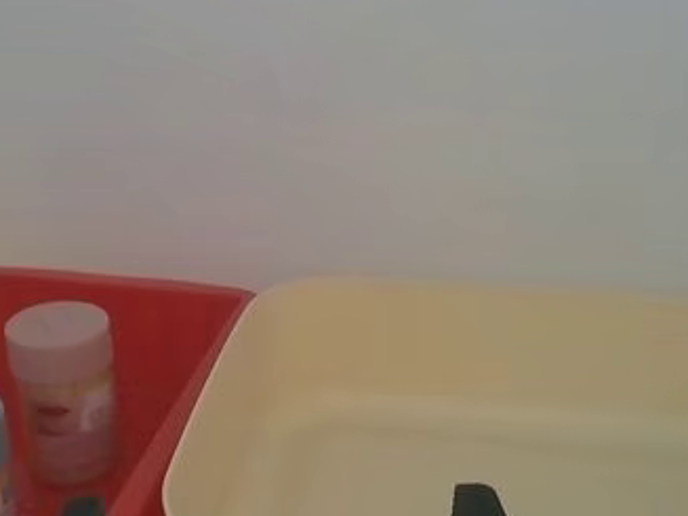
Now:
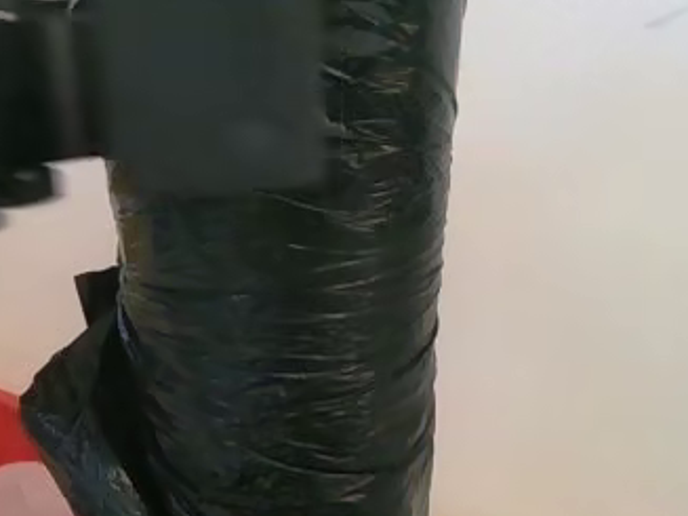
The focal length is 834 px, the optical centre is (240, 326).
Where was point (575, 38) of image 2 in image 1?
out of view
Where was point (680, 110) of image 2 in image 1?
out of view
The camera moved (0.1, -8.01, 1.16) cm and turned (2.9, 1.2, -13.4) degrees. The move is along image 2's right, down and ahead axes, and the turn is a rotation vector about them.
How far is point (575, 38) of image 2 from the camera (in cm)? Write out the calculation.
Same point in image 1: out of view, so can't triangulate
Depth by eye ≈ 41.8 cm
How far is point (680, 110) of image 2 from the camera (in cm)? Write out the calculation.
Same point in image 1: out of view, so can't triangulate
Depth by eye ≈ 41.5 cm
